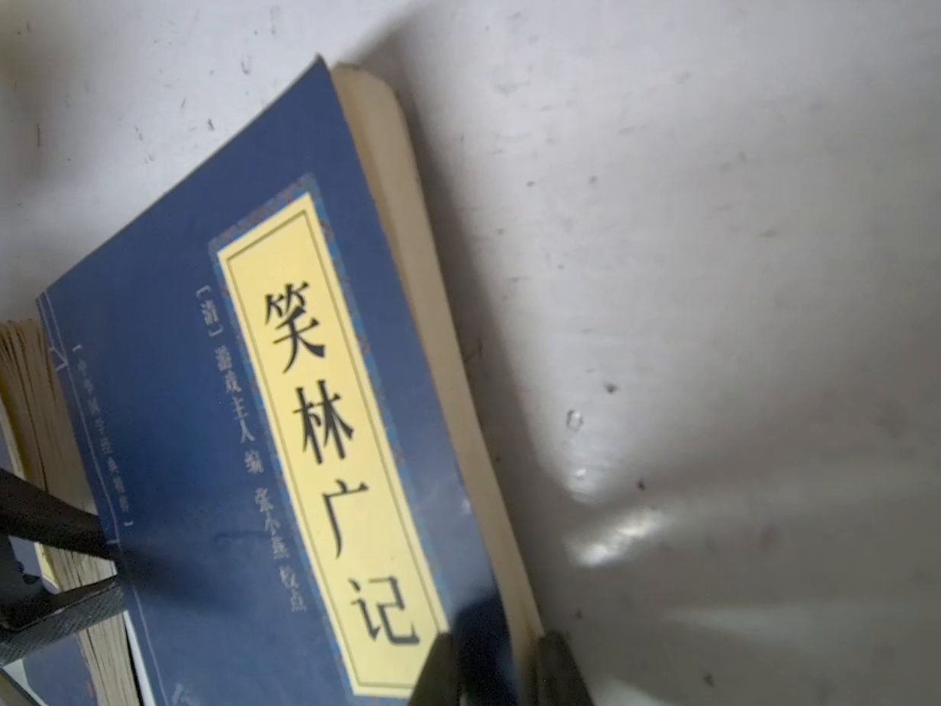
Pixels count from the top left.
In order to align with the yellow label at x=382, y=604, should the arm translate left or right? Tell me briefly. Going by the photo, left.
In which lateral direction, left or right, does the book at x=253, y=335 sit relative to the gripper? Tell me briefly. From what I can see, left.
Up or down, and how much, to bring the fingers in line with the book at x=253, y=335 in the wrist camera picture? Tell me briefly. Estimate: 45 millimetres up.
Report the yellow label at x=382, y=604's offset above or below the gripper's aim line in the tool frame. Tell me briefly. Looks like 5 millimetres up.
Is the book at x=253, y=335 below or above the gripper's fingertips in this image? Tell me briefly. The book at x=253, y=335 appears above the gripper's fingertips in the image.
